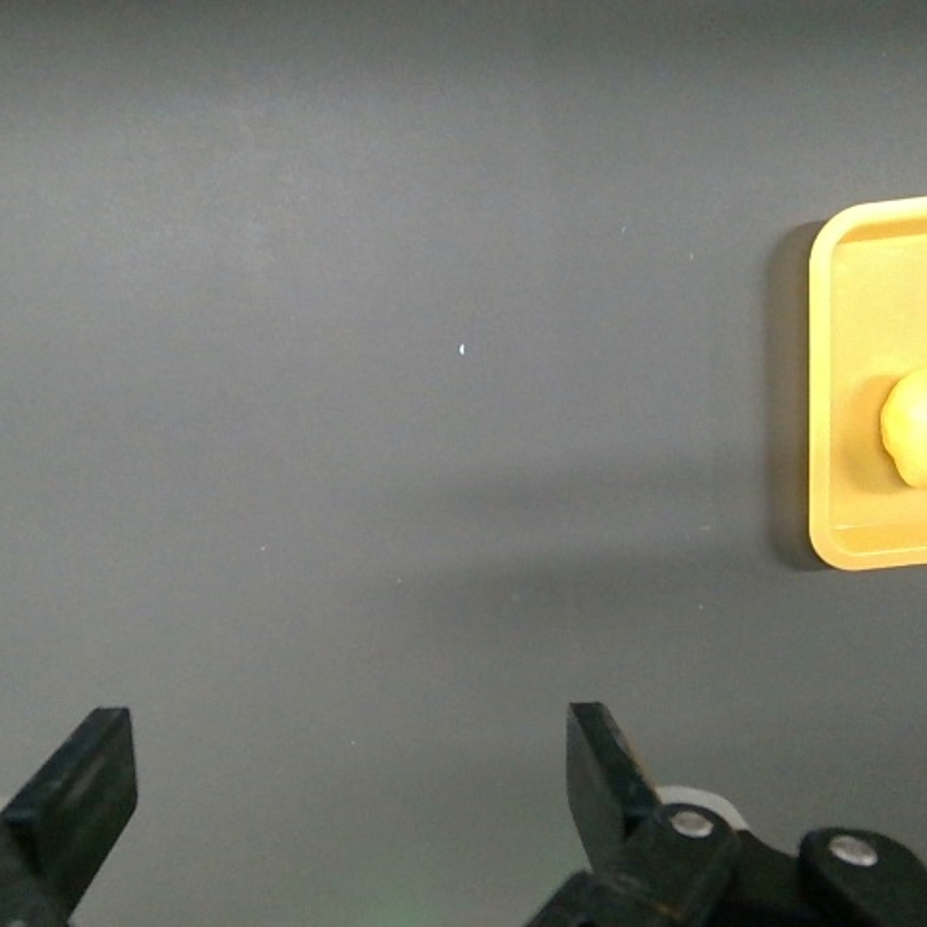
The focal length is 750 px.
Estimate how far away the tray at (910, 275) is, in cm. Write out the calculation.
Actual size ≈ 26.4 cm
Edge pixels: (910, 199), (910, 562)
Apparent size = 562 − 199 = 363 px
Depth = focal length × actual size ÷ apparent size = 750 × 26.4 ÷ 363 = 54.5 cm
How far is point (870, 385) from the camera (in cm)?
55.4
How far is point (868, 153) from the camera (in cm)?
52.1
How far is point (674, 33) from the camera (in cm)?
50.8
